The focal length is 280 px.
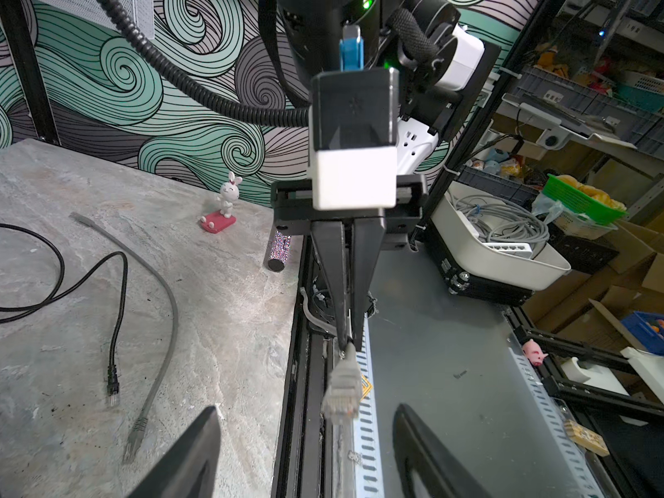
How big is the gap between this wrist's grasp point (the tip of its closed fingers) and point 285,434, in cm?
33.9

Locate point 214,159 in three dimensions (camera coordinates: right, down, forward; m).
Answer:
(-0.323, -0.226, 0.737)

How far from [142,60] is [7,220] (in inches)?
16.35

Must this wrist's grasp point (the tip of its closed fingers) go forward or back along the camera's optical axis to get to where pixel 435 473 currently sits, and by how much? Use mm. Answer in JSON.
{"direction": "back", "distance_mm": 26}

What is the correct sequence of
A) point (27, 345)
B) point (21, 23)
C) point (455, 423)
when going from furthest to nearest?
point (21, 23), point (455, 423), point (27, 345)

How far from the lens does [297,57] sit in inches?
6.64

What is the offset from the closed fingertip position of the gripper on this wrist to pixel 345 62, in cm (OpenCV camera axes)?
(1.6, -15.1, 6.9)

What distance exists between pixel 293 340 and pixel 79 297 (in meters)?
0.344

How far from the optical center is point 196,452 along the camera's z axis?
6.7 cm

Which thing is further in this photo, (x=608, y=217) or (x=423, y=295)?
(x=608, y=217)

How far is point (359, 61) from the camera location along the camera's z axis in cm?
16.1

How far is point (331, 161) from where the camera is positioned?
0.373ft

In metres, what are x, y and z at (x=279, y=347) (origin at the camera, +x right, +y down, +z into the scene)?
(-0.090, 0.154, 0.454)

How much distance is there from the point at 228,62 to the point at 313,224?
0.622m

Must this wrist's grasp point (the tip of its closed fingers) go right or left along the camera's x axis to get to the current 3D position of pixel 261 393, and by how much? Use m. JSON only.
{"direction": "left", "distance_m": 0.094}

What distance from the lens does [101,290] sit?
41.6 cm

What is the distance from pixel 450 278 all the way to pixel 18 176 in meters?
0.982

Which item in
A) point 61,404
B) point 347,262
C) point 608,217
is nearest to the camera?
point 347,262

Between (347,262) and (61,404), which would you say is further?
(61,404)

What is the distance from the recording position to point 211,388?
1.227 feet

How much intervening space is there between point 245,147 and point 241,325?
46.1 cm

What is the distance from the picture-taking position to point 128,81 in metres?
0.628

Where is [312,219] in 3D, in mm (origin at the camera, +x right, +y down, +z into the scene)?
(-13, -17, 175)

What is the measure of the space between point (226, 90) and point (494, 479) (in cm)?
85.5

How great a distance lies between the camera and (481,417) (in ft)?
1.618

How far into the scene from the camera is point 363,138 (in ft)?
0.370

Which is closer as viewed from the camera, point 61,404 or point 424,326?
point 61,404
